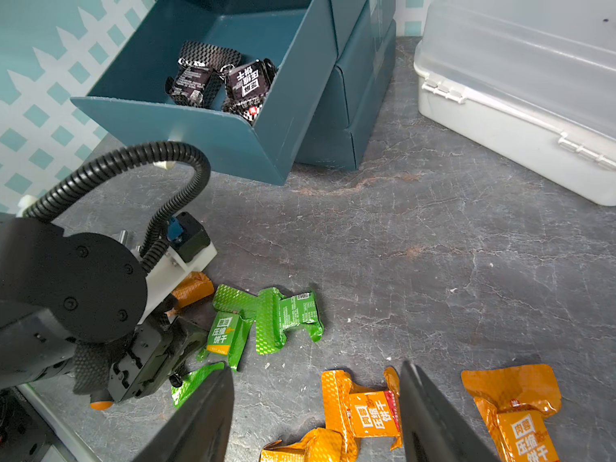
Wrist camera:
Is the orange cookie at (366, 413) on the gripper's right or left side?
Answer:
Right
